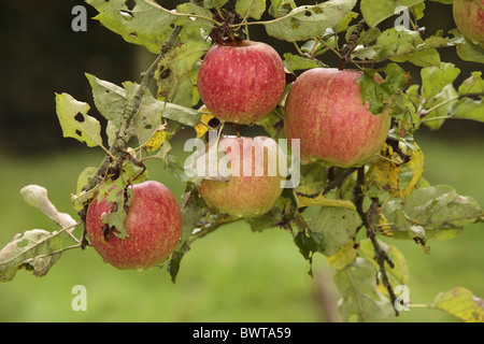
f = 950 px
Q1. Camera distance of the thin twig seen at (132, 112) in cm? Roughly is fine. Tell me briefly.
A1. Looks like 68 cm.

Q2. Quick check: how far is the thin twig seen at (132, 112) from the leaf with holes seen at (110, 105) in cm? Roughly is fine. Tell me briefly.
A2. Looks like 3 cm.

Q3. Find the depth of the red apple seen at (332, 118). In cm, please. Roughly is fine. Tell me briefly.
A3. I'd estimate 73 cm.

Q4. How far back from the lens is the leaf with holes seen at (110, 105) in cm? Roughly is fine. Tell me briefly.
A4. I'd estimate 71 cm.

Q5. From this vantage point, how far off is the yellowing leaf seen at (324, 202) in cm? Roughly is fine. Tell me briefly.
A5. I'd estimate 78 cm.

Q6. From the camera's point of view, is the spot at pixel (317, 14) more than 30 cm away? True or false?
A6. True.

